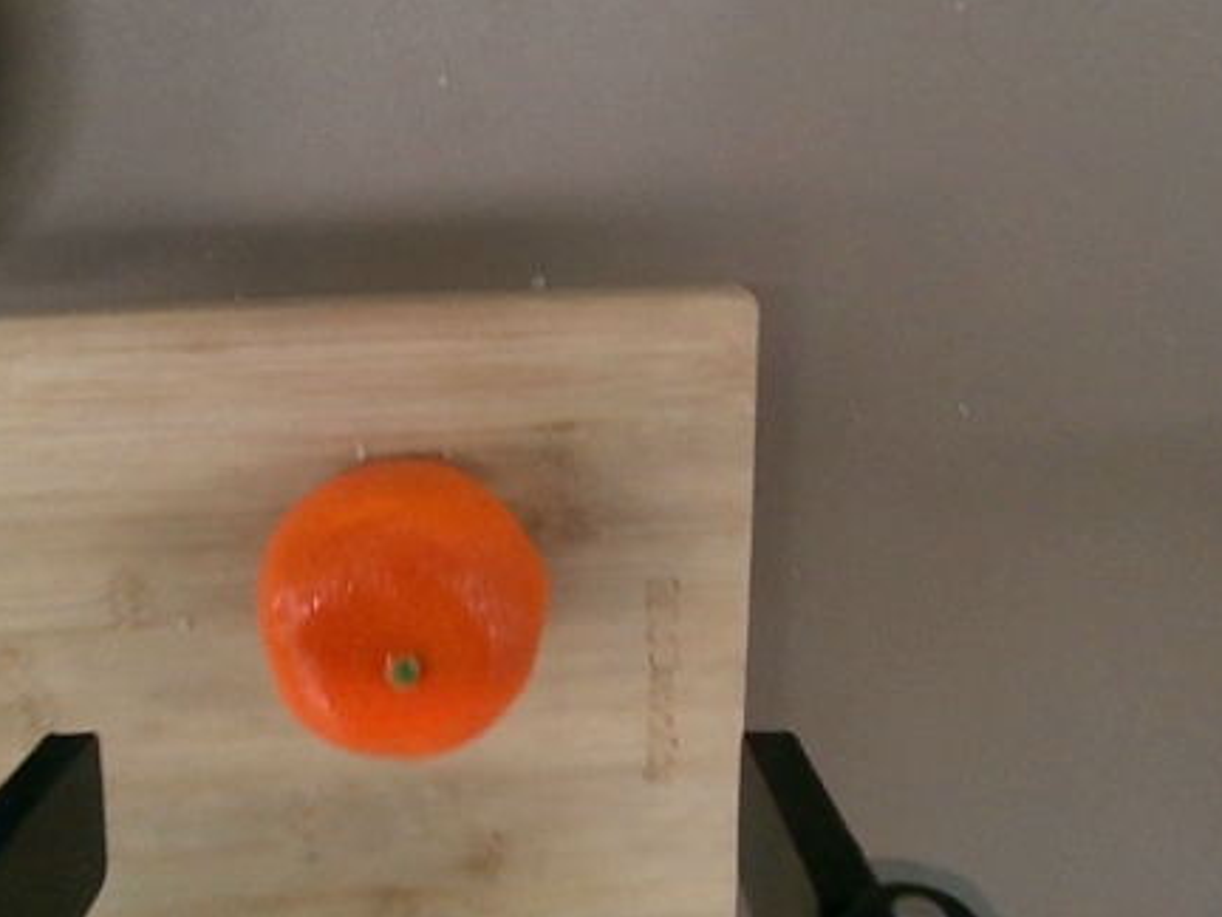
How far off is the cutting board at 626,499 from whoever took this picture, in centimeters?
31.4 cm.
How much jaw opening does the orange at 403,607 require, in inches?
2.8 in.
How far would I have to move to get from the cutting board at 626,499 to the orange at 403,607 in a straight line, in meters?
0.083 m.
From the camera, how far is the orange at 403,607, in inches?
10.2 in.
